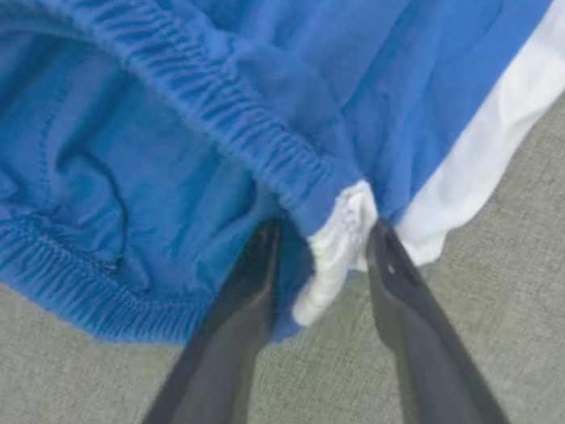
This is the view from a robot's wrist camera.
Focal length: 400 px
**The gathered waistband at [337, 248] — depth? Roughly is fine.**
94mm.

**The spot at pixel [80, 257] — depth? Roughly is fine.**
122mm.

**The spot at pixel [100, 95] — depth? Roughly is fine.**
114mm.

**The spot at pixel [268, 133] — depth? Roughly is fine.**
93mm.

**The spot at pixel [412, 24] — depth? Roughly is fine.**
106mm.

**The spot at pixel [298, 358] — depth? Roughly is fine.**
129mm.

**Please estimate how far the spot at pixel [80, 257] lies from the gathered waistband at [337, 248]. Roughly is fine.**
79mm.

